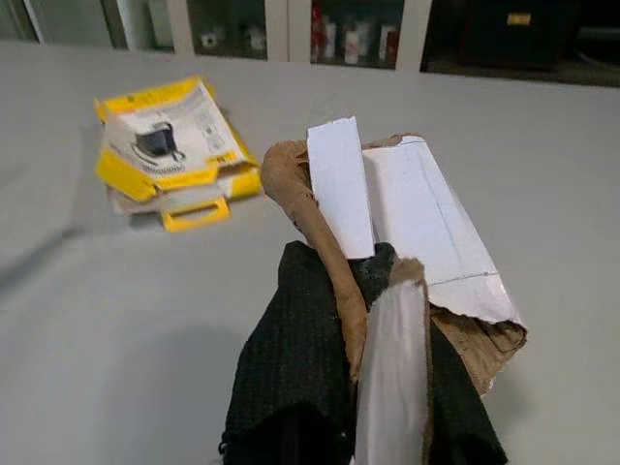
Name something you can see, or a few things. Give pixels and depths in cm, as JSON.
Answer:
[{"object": "yellow carton", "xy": [170, 150], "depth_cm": 31.7}]

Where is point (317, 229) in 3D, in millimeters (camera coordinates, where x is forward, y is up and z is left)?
(96, 0, -1)

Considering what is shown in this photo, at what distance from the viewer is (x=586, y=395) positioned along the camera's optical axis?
16.6 centimetres

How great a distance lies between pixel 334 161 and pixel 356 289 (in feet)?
0.153

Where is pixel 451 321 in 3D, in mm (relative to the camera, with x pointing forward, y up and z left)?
(113, -26, -39)

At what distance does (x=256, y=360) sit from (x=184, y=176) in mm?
237

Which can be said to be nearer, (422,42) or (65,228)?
(65,228)

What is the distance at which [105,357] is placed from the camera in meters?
0.179

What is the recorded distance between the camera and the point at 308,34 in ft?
3.464

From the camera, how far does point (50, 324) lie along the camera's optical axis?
195 millimetres

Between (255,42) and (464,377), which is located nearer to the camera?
(464,377)

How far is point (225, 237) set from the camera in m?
0.253

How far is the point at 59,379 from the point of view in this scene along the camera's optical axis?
6.68 inches

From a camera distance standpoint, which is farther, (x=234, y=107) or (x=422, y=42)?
(x=422, y=42)

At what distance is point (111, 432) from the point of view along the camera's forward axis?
0.151m

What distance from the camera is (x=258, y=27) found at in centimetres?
118.5

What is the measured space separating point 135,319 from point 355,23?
1.095m

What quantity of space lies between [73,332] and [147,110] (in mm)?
254
